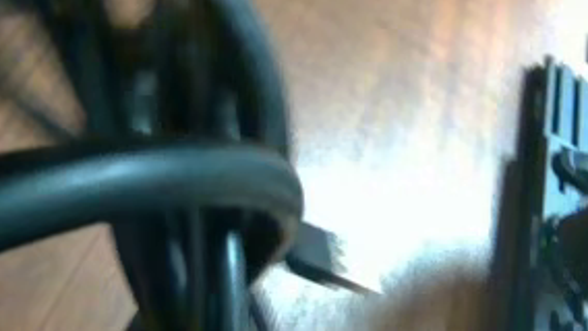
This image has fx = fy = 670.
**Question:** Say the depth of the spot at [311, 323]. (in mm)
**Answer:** 368 millimetres

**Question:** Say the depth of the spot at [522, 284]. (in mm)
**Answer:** 446 millimetres

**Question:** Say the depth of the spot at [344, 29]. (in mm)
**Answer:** 499 millimetres

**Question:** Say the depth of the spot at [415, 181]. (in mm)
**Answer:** 459 millimetres

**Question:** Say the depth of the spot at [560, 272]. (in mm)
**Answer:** 438 millimetres

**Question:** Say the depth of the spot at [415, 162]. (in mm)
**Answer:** 468 millimetres

